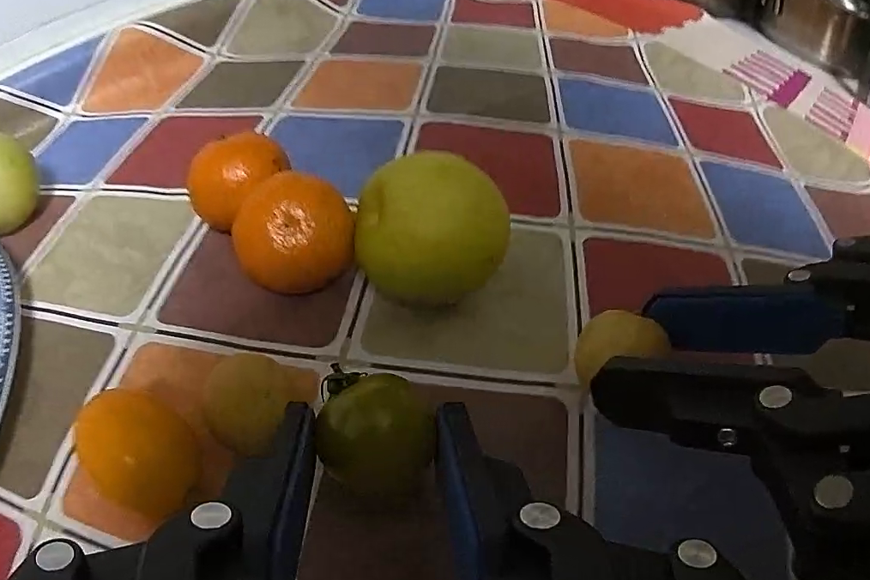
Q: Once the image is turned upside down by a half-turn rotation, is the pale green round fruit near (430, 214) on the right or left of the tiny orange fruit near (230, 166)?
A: Left
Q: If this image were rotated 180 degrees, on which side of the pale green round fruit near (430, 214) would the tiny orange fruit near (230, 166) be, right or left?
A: Right
